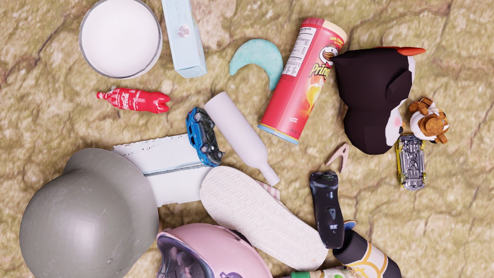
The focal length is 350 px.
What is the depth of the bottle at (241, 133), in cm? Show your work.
Opposite edges: (212, 97), (277, 183)
Actual size across the view ≈ 20.2 cm
Size in pixels = √((277 - 212)² + (183 - 97)²) = 108 px
Distance from the camera = focal length · actual size / size in pixels = 350 · 20.2 / 108 = 65.5 cm
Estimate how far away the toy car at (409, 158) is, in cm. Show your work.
Opposite edges: (409, 133), (413, 190)
Actual size across the view ≈ 10.6 cm
Size in pixels = √((413 - 409)² + (190 - 133)²) = 57 px
Distance from the camera = focal length · actual size / size in pixels = 350 · 10.6 / 57 = 65.1 cm
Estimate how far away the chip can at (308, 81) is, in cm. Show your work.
Opposite edges: (328, 21), (277, 136)
Actual size across the view ≈ 22.9 cm
Size in pixels = √((328 - 277)² + (136 - 21)²) = 126 px
Distance from the camera = focal length · actual size / size in pixels = 350 · 22.9 / 126 = 63.6 cm
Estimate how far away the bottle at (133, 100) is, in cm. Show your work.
Opposite edges: (96, 93), (168, 101)
Actual size across the view ≈ 14.1 cm
Size in pixels = √((168 - 96)² + (101 - 93)²) = 72 px
Distance from the camera = focal length · actual size / size in pixels = 350 · 14.1 / 72 = 68.5 cm
